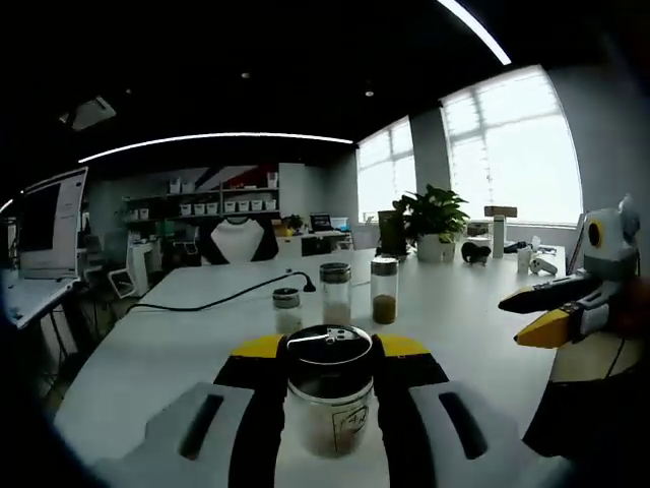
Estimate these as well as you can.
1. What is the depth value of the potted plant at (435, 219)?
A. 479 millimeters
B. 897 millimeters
B
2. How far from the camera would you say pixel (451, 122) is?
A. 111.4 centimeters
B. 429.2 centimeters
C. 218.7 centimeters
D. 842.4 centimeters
C
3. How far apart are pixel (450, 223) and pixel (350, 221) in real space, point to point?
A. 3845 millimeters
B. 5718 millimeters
A
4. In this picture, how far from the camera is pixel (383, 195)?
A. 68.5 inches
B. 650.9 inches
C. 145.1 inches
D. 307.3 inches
C
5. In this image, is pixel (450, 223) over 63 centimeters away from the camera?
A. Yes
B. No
A
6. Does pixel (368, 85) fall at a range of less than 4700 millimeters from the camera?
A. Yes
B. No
A
